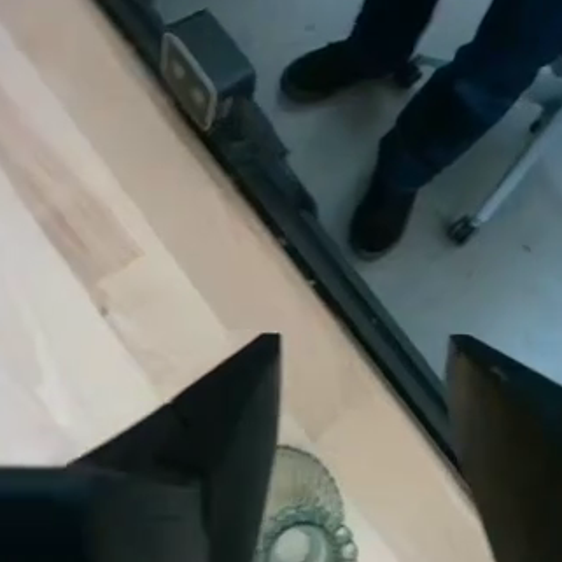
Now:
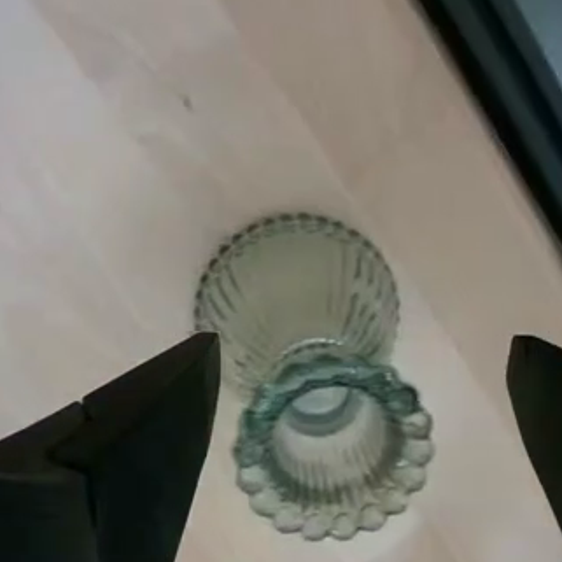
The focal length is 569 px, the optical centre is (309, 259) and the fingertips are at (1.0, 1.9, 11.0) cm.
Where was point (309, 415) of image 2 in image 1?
out of view
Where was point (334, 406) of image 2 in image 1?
[308, 561]
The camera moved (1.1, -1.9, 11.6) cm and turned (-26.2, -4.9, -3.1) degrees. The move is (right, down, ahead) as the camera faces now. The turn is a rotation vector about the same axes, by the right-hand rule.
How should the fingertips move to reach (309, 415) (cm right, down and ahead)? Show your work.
Same point in image 1: out of view, so can't triangulate
Depth ≈ 11.8 cm
Right of the camera = (x − centre x) × depth ÷ focal length = (309 − 309) × 11.8 ÷ 569 = 0.0 cm
Down from the camera = (y − centre y) × depth ÷ focal length = (415 − 259) × 11.8 ÷ 569 = 3.2 cm
Offset = (right, down, depth) − fingertips = (0.0, 3.2, 11.8) − (1.0, 1.9, 11.0) = (-1.0, 1.3, 0.8) cm
Would the fingertips close on that exact spot? maybe
